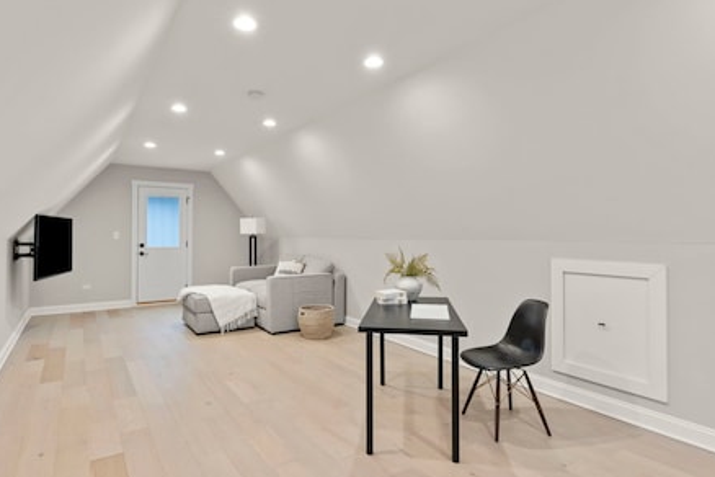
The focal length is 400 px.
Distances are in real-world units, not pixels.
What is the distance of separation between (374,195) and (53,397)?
316cm

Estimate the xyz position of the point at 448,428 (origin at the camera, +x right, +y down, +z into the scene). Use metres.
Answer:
(0.54, 1.16, 2.46)

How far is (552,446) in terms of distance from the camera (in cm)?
228

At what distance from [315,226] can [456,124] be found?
10.1 ft

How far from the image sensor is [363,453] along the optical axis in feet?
7.04

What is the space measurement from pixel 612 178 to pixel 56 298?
683 centimetres

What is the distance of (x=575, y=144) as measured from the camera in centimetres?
243

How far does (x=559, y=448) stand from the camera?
2.27m

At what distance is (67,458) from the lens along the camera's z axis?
2.00 meters

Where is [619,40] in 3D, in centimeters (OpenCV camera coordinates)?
(123, -94, 195)

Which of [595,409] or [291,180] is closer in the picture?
[595,409]

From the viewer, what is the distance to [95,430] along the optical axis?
228 cm

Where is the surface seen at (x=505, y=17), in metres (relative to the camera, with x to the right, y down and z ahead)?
(0.76, -1.16, 2.13)

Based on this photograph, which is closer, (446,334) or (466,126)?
(446,334)

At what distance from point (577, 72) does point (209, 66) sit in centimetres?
235

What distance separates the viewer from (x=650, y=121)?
210 centimetres

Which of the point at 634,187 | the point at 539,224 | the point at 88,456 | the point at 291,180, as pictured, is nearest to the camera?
the point at 88,456

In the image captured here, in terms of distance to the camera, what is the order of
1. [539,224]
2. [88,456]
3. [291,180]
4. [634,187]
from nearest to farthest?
[88,456]
[634,187]
[539,224]
[291,180]

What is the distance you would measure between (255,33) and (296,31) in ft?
0.84

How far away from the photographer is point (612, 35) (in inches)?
76.9

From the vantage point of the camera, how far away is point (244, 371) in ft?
11.0

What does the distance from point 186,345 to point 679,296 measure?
4.12m

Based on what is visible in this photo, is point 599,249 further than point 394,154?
No
